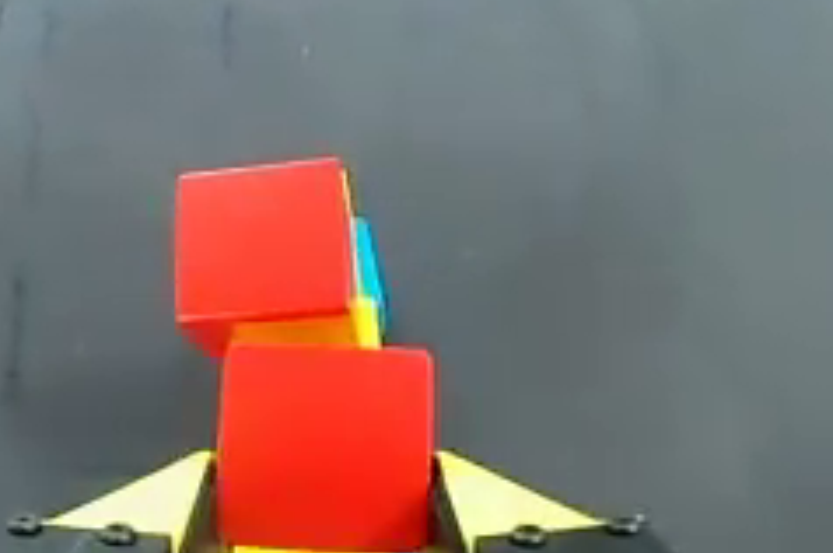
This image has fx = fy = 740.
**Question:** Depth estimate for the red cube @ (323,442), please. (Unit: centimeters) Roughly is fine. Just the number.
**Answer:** 10

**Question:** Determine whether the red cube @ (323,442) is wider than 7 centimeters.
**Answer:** no

